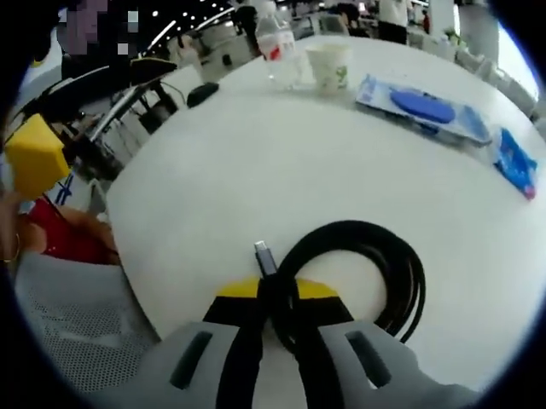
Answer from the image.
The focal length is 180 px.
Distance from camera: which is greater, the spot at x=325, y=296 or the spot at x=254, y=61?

The spot at x=254, y=61

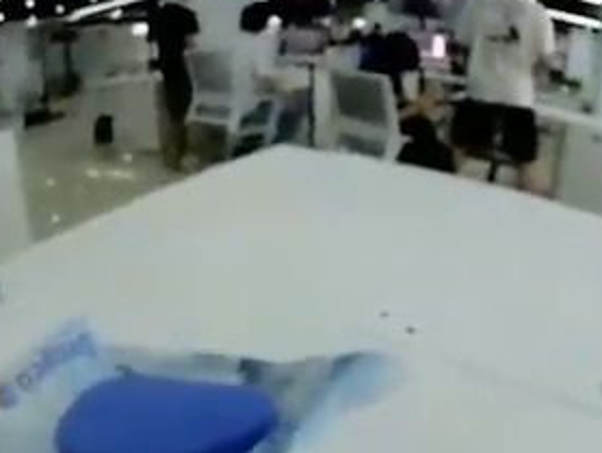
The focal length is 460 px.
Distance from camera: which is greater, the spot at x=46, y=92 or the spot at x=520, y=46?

The spot at x=46, y=92

